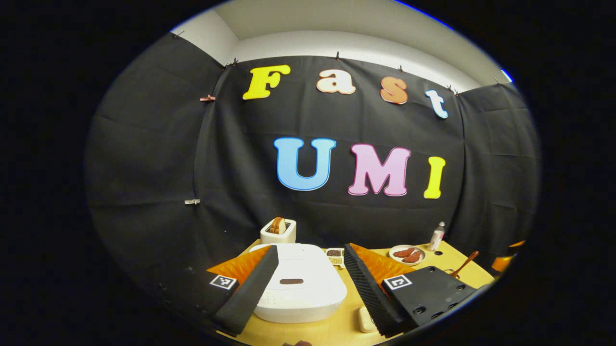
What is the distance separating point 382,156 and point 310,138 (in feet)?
1.33

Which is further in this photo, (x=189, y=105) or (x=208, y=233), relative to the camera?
(x=208, y=233)

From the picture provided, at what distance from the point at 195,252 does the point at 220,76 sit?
141.1 centimetres

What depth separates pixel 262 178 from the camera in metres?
0.81

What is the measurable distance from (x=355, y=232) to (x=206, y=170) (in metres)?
0.96

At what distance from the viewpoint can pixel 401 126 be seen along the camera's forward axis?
72.9 cm

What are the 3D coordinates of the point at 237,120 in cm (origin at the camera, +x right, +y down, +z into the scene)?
(-44.6, -40.0, 81.8)

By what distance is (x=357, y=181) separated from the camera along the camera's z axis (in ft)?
2.53

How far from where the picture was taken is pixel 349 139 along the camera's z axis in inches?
30.74

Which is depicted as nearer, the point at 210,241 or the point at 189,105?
the point at 189,105

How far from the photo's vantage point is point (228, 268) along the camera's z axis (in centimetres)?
8.6

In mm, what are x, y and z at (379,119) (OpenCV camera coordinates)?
(402, -373, 752)

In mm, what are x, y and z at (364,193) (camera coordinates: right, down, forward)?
(288, 97, 766)

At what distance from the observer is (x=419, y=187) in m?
0.72

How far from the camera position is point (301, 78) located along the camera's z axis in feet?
2.65

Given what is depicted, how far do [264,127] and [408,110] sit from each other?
2.893ft

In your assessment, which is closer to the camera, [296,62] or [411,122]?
[411,122]

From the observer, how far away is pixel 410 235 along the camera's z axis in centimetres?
73.2

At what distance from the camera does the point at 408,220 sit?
2.414 feet

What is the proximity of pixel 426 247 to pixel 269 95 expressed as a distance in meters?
1.42

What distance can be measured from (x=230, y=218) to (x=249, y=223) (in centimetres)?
12.0
